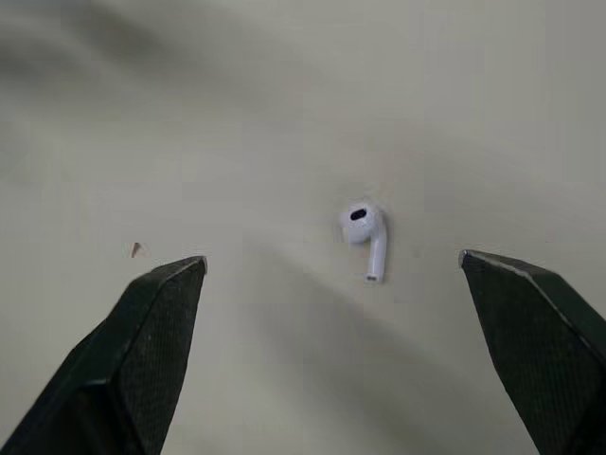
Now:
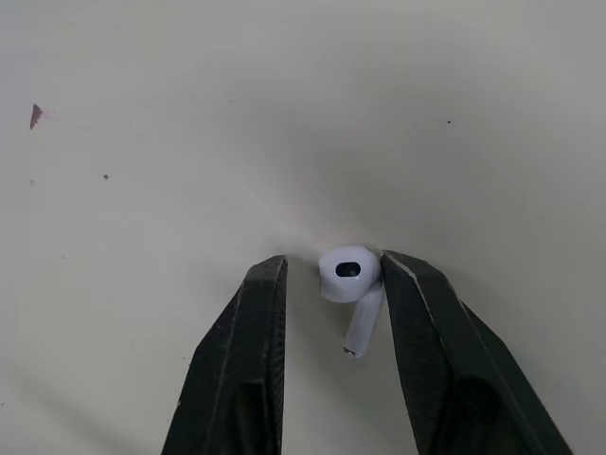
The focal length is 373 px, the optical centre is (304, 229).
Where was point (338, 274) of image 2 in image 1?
moved
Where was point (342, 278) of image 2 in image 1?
moved
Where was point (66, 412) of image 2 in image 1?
out of view
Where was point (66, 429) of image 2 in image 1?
out of view
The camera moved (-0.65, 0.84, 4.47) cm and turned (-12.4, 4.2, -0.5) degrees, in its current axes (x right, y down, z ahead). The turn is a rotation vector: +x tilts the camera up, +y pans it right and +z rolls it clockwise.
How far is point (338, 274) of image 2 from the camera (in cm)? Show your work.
In image 1: it moved, so can't triangulate
Estimated depth ≈ 10.5 cm
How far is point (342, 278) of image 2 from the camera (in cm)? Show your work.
In image 1: it moved, so can't triangulate
Estimated depth ≈ 10.4 cm
